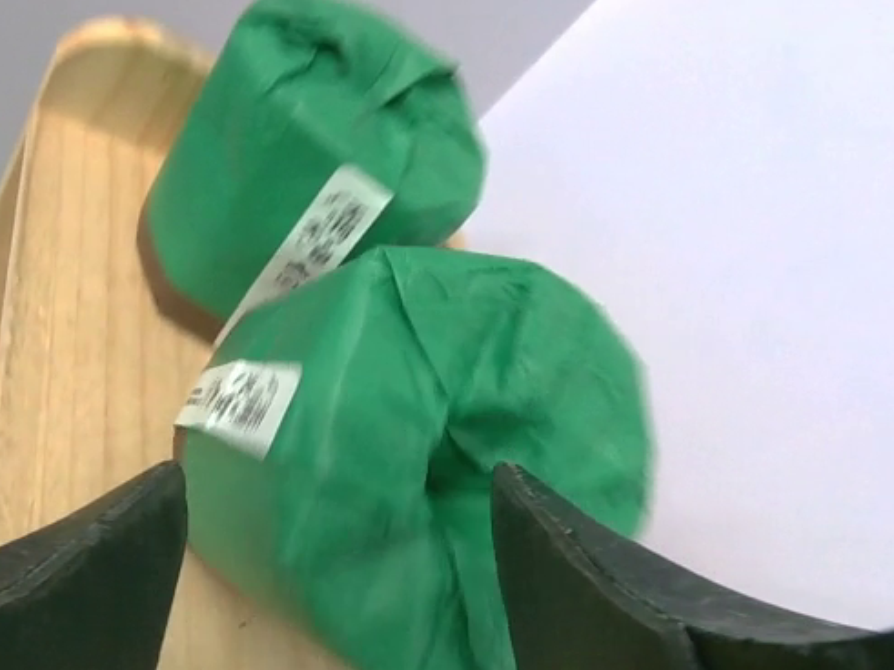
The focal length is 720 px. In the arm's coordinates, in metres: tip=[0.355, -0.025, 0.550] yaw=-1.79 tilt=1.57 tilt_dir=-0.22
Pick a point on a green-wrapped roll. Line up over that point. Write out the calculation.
Green-wrapped roll: at (330, 146)
Going straight down, the gripper lands at: (138, 636)
Gap right in the picture ≈ -0.006 m (measured parallel to the ground, though from here the point appears right of the landing spot)
Gap up in the picture ≈ 0.120 m
Picture right, in the arm's axes = (cos(yaw), sin(yaw)) = (cos(-1.79), sin(-1.79)) = (-0.217, -0.976)
Picture up, in the arm's axes = (-sin(yaw), cos(yaw)) = (0.976, -0.217)
Move = gap right × picture right + gap up × picture up = -0.006 × (-0.217, -0.976) + 0.120 × (0.976, -0.217) = (0.118, -0.020) m
Goal = tip + move = (0.355, -0.025) + (0.118, -0.020) = (0.473, -0.045) m
Length of the move = √(0.118² + (-0.020)²) = 0.120 m
Lined up to begin with (within 0.02 m)? 0.120 ≥ 0.02, so no
